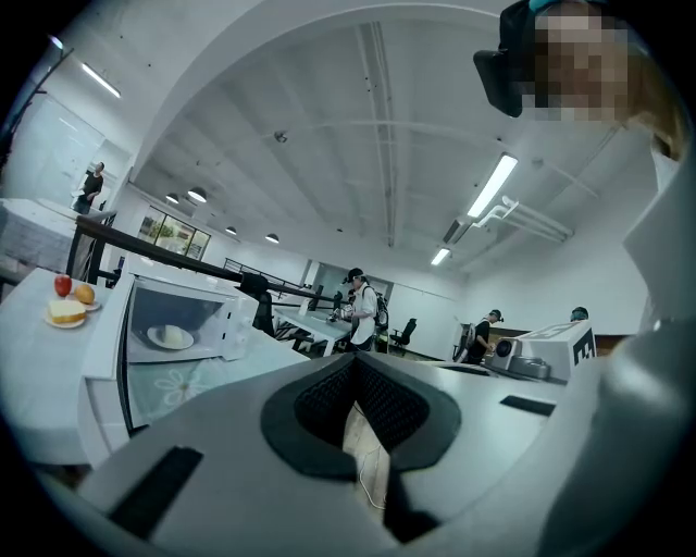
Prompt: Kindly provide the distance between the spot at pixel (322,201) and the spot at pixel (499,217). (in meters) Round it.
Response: Estimated: 4.2 m.

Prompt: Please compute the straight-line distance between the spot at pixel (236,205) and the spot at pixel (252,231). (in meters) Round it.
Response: Roughly 1.2 m in a straight line.

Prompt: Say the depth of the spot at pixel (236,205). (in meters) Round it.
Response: It's 5.0 m away.

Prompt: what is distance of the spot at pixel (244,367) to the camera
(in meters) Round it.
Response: Around 0.5 m.

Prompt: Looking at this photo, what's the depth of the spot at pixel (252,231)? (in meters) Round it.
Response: That's 5.8 m.

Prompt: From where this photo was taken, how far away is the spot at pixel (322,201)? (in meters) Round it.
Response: Approximately 4.5 m.

